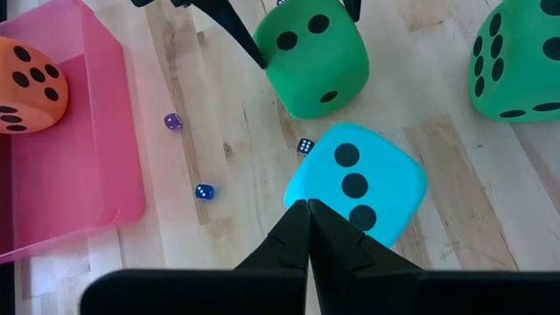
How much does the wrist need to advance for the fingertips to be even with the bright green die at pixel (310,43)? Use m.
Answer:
about 0.138 m
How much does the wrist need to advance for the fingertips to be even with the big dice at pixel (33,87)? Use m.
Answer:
about 0.219 m
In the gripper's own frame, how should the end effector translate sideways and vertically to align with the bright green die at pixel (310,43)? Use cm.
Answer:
1.1 cm to the right and 6.5 cm up
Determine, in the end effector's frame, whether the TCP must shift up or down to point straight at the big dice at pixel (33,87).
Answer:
up
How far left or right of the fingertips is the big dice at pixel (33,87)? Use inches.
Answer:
11.2 in to the left
